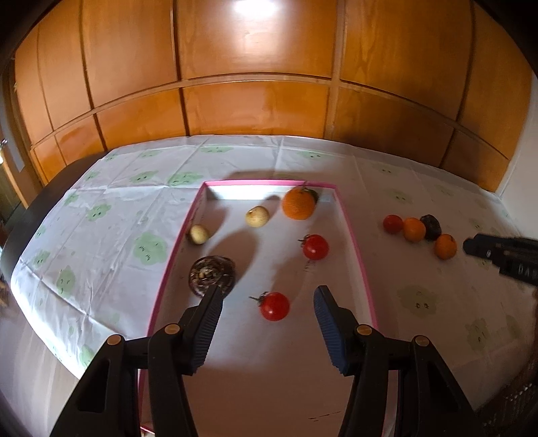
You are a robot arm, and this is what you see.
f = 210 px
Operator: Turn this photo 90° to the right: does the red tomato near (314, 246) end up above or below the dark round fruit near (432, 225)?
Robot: above
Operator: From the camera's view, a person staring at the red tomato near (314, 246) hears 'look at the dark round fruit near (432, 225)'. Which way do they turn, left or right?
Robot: right
